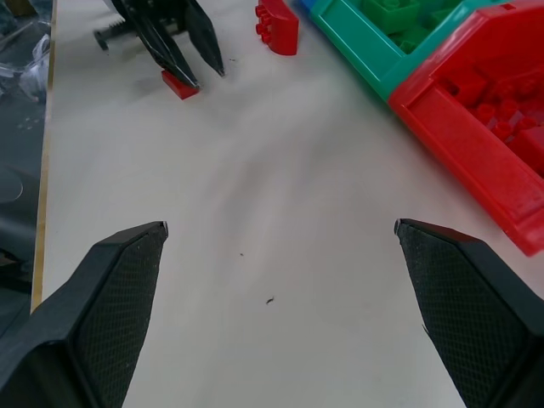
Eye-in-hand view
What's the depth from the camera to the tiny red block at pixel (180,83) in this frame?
10.2 inches
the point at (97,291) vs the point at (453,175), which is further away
The point at (453,175)
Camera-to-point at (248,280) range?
7.0 inches
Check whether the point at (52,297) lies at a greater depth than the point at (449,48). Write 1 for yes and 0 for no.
0
